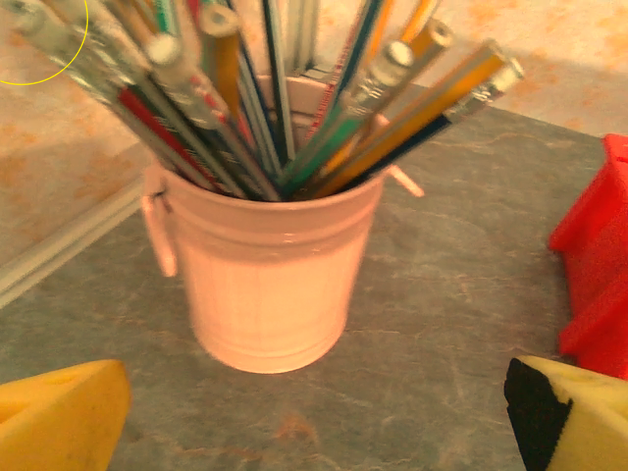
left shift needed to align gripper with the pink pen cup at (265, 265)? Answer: Yes.
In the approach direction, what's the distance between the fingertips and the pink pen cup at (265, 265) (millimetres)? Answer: 52
